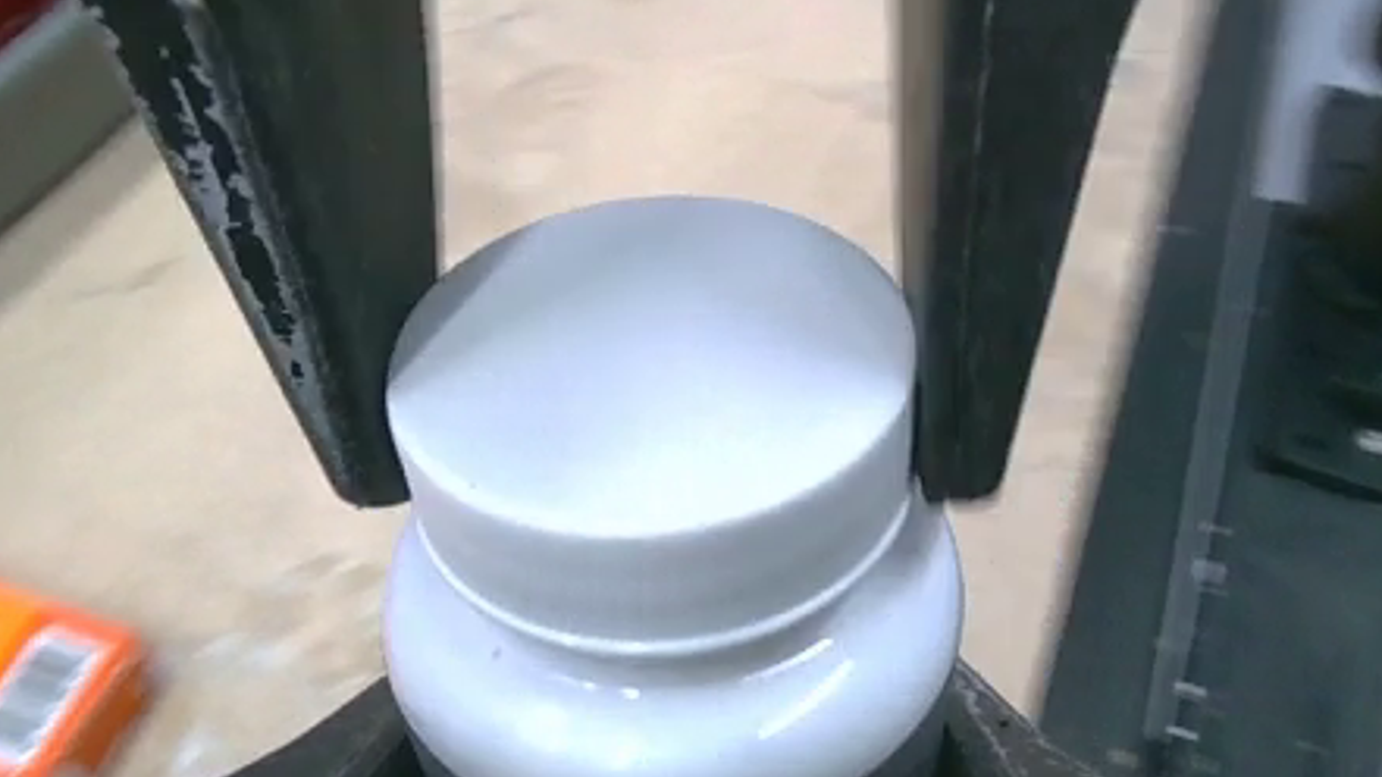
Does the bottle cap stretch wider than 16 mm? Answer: yep
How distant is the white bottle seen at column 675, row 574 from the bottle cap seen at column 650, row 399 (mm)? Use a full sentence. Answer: Measured point to point, the bottle cap seen at column 650, row 399 and the white bottle seen at column 675, row 574 are 13 mm apart.
